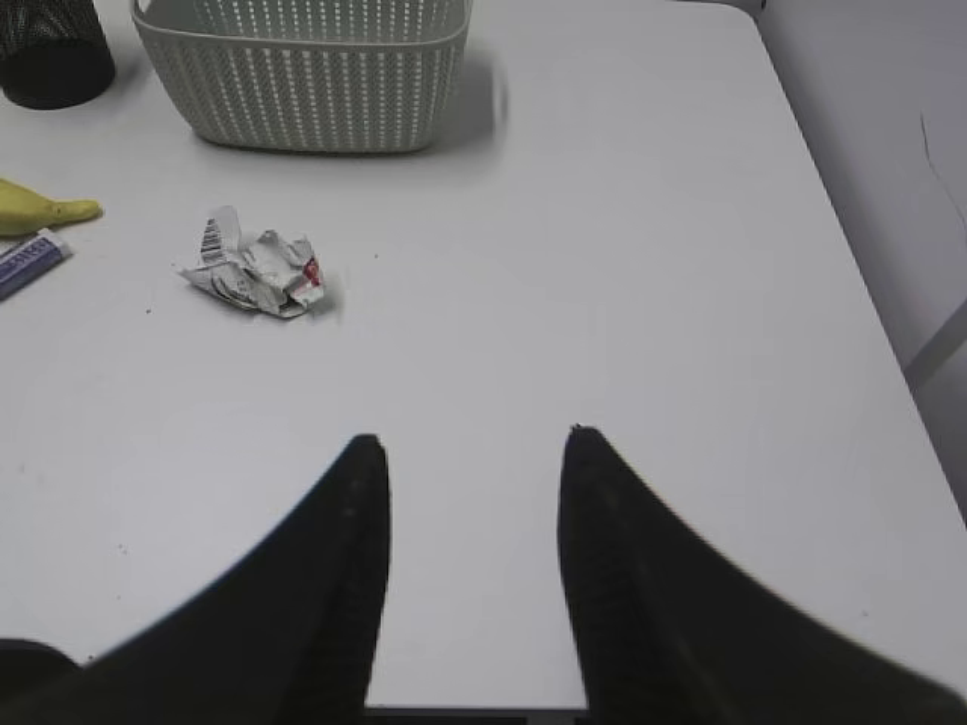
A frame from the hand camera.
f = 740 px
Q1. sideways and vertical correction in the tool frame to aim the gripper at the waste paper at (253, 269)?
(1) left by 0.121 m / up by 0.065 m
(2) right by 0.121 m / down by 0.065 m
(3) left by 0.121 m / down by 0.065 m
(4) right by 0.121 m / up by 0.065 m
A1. (3) left by 0.121 m / down by 0.065 m

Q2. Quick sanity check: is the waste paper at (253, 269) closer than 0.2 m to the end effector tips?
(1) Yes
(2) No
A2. (2) No

